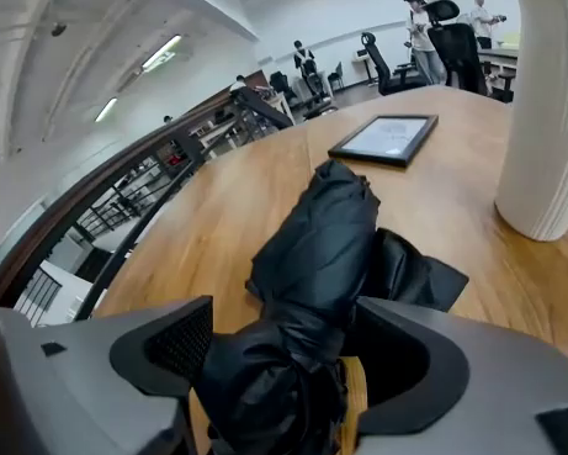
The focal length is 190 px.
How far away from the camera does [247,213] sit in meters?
0.332

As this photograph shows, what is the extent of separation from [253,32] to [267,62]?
3.765ft

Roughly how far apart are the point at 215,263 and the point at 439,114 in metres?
0.565

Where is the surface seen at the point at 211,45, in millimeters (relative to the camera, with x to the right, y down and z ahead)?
(-2058, -4946, 3523)

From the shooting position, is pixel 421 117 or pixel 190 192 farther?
pixel 190 192

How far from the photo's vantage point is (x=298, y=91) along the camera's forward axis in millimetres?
4365

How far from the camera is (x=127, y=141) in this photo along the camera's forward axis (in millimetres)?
5331

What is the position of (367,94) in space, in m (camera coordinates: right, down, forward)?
(1.921, -2.979, 3.371)

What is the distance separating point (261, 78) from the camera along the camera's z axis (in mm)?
4277

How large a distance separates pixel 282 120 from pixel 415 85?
1687 mm

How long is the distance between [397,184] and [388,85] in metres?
2.429

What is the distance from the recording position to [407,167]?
0.816ft

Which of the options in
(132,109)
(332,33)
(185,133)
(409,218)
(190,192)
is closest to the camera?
(409,218)

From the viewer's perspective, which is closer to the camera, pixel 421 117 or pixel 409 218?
pixel 409 218

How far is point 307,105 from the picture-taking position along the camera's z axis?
4.369 meters

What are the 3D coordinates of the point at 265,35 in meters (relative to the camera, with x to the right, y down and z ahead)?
(-0.506, -4.930, 3.342)

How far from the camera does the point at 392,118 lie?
353mm

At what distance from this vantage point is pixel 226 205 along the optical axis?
390 mm

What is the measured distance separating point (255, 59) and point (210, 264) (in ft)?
19.199

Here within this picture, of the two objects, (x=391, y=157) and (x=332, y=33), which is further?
(x=332, y=33)

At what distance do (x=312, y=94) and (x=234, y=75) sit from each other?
2.370 metres

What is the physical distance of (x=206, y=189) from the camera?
0.513 metres

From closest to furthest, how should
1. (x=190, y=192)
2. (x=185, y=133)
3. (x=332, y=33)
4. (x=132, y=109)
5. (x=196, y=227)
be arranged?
(x=196, y=227) → (x=190, y=192) → (x=185, y=133) → (x=332, y=33) → (x=132, y=109)
